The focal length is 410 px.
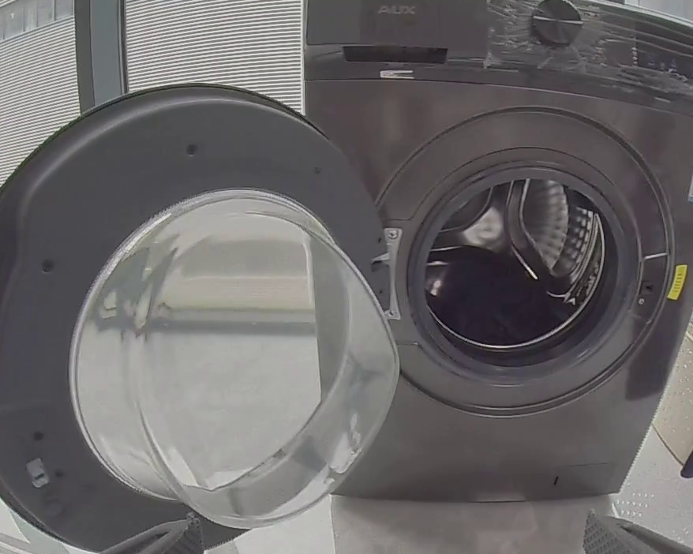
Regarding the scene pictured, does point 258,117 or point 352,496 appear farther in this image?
point 352,496

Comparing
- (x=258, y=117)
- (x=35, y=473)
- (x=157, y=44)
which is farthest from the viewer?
(x=157, y=44)

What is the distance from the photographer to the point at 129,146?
26.0 centimetres

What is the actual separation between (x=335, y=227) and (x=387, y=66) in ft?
0.676

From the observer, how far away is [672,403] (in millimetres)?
759

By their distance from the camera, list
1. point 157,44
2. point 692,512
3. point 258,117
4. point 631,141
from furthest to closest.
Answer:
point 157,44 > point 692,512 > point 631,141 > point 258,117

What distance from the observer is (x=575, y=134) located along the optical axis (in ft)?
1.496

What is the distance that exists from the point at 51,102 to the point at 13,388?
1.383m

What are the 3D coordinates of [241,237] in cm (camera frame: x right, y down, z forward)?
(-8.4, -3.2, 32.9)

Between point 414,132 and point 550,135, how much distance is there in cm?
16.9

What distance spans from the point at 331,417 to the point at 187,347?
16.9cm

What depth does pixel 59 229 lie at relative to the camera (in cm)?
23.8

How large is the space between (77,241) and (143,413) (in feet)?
0.415

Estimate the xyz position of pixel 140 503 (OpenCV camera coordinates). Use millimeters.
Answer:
(-185, 192, 309)

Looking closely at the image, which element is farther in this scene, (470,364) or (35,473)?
(470,364)

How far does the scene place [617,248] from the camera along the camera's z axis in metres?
0.495

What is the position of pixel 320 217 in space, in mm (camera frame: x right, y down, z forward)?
(-25, -59, 407)

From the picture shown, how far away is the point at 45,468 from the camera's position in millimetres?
249

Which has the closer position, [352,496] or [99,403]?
[99,403]

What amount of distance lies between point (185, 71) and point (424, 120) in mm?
1068

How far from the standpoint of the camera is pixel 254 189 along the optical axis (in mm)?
346

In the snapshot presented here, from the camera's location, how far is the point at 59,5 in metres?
1.064

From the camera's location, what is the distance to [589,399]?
0.577m
